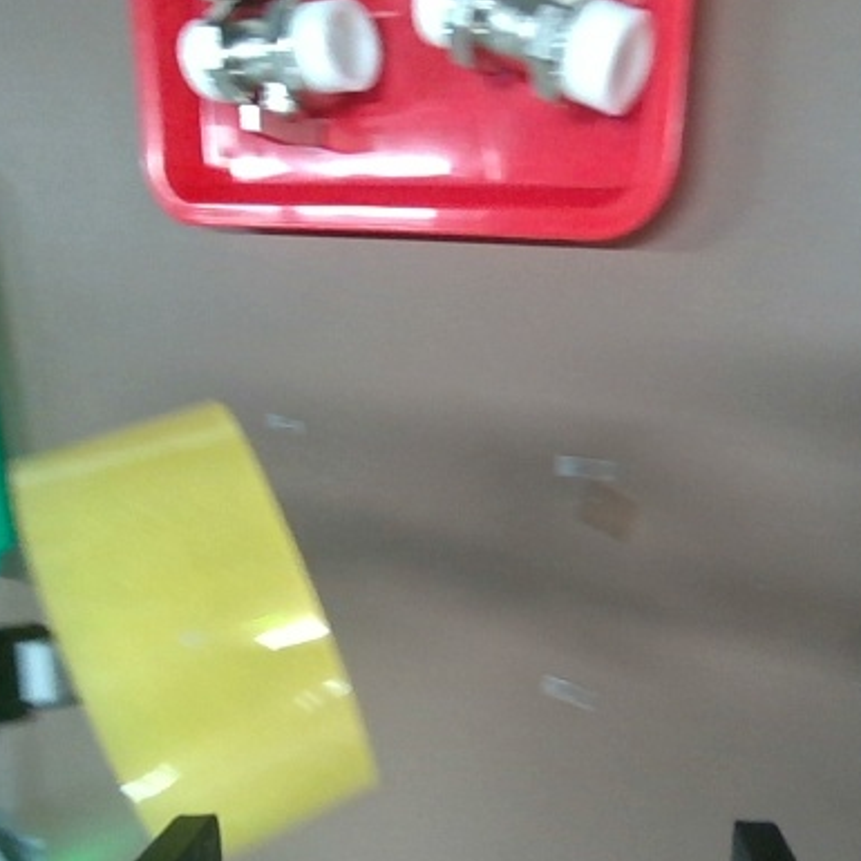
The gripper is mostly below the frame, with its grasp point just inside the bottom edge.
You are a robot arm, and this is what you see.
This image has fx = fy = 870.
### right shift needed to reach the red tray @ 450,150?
Nope.

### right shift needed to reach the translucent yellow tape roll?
Nope.

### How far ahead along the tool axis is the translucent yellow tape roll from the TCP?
The translucent yellow tape roll is 55 mm ahead.

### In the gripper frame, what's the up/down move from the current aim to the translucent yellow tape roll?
44 mm up.

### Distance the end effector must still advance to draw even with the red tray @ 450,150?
303 mm along the approach axis.

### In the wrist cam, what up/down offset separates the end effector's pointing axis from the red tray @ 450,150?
I'd say 217 mm up.

